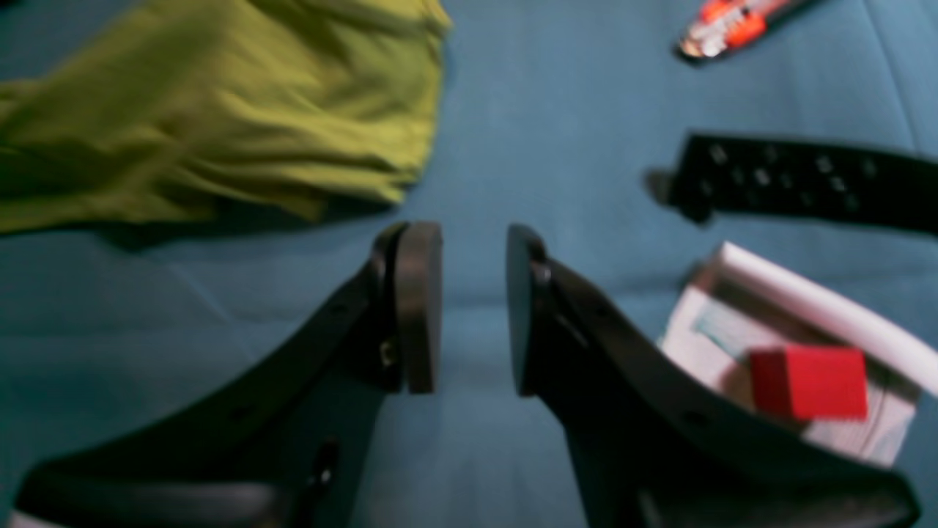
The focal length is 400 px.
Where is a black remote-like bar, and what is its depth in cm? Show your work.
Pixel: (807, 182)
Opposite edges: (803, 216), (808, 143)
Apparent size = √((808 - 803)² + (216 - 143)²) = 73 px
True size ≈ 3.7 cm
Distance = focal length · true size / apparent size = 400 · 3.7 / 73 = 20.3 cm
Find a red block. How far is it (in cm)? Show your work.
Pixel: (807, 380)
Opposite edges: (807, 345), (807, 421)
Apparent size = 421 - 345 = 76 px
True size ≈ 3.2 cm
Distance = focal length · true size / apparent size = 400 · 3.2 / 76 = 16.8 cm
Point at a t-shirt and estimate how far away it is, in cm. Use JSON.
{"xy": [220, 109], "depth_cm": 19.9}
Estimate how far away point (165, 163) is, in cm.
22.8
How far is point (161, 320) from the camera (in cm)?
25.2
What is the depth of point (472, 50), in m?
0.263
